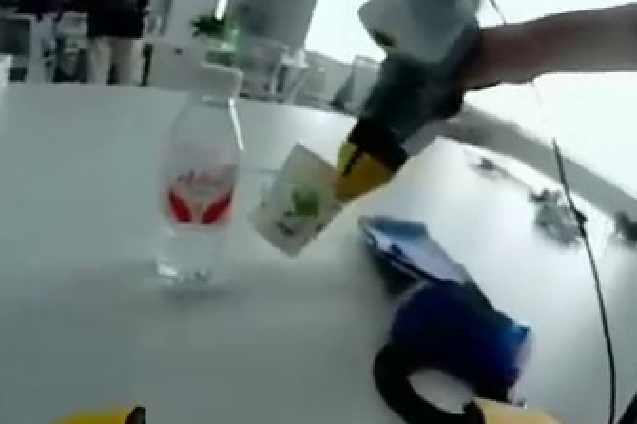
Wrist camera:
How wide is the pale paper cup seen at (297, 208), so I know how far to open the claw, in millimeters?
60
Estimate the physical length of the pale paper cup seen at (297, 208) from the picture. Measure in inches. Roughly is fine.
3
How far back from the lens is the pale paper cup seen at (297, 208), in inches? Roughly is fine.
13
